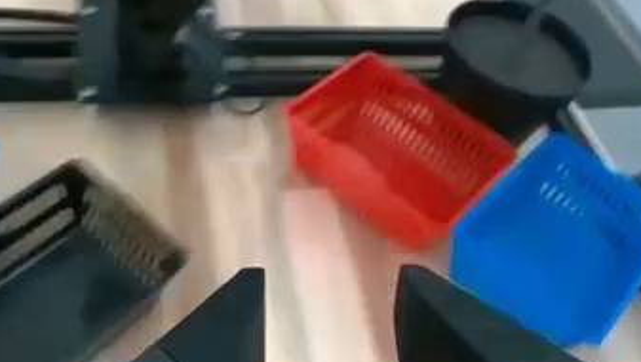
(1) Let me know the depth of the spot at pixel [42, 231].
1: 4.8 cm 2: 40.5 cm 3: 9.7 cm 4: 19.8 cm
Solution: 2: 40.5 cm
(2) What is the distance between the camera and the spot at pixel [451, 317]?
1: 8.5 cm 2: 4.4 cm
Solution: 1: 8.5 cm
(3) Which one is deeper in the image, the spot at pixel [210, 143] or the spot at pixel [155, 0]?
1: the spot at pixel [155, 0] 2: the spot at pixel [210, 143]
Solution: 2: the spot at pixel [210, 143]
(4) So how far away from us is the spot at pixel [276, 140] in this picture?
1: 52.4 cm 2: 75.9 cm
Solution: 1: 52.4 cm
(5) What's the camera depth reading for the spot at pixel [339, 120]?
1: 119.4 cm 2: 54.4 cm
Solution: 2: 54.4 cm
